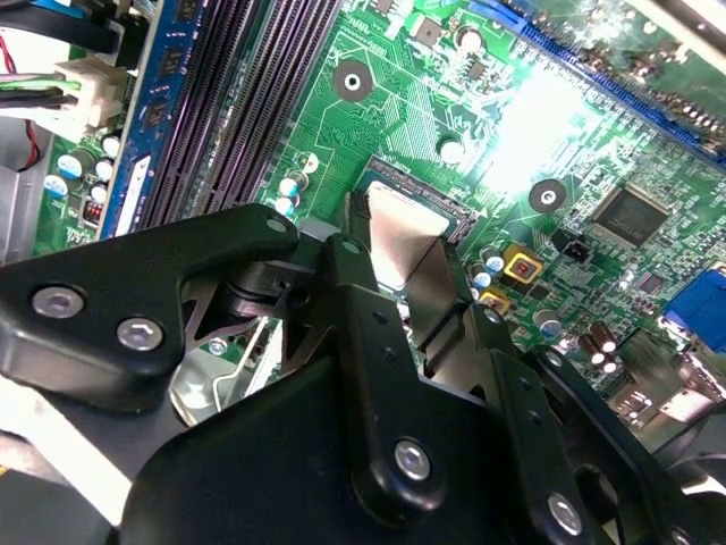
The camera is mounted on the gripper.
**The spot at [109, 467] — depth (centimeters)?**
5.8 cm.

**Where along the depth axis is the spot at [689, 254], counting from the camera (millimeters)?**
160 mm.

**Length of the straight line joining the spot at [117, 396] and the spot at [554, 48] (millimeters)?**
131 mm.

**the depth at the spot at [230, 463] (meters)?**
0.058 m.

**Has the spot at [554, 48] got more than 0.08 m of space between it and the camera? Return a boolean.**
True

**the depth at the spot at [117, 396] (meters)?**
0.062 m.

